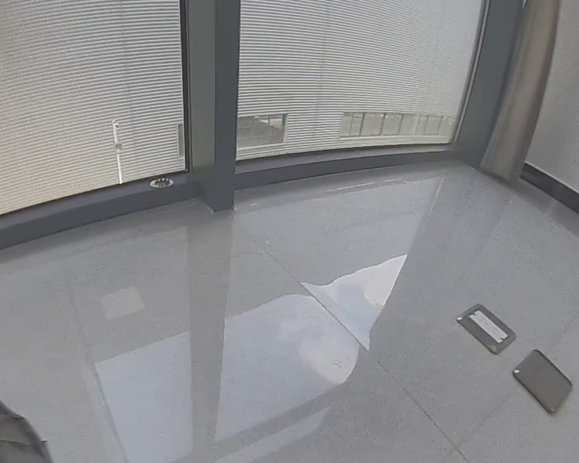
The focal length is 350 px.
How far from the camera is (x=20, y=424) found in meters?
0.194

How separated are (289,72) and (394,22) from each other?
515 millimetres

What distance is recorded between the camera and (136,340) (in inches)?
21.60

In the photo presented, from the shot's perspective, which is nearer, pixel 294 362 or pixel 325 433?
pixel 325 433

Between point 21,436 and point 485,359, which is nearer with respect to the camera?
point 21,436

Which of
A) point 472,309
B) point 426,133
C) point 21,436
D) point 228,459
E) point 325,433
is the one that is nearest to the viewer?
point 21,436

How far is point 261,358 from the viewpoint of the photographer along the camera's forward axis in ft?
1.860

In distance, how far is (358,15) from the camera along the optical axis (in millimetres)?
1176

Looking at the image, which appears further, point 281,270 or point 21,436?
point 281,270

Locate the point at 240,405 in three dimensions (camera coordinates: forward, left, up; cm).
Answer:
(48.0, 6.6, -25.8)

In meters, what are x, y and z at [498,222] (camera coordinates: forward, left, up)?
(1.268, -0.764, 0.063)

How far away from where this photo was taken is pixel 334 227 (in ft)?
3.284

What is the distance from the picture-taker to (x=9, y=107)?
0.667 m

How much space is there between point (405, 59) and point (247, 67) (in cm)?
72.9

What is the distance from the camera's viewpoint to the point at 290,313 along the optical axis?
677mm

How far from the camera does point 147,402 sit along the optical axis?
45.0 cm

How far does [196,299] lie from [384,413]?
1.328ft

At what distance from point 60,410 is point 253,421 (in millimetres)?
301

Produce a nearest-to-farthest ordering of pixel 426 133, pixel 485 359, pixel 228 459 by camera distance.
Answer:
pixel 228 459, pixel 485 359, pixel 426 133

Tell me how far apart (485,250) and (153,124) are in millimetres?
1029

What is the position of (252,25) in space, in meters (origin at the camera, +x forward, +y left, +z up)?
(0.970, 0.075, 0.588)

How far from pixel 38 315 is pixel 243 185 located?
0.710m

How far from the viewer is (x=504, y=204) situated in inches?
57.74
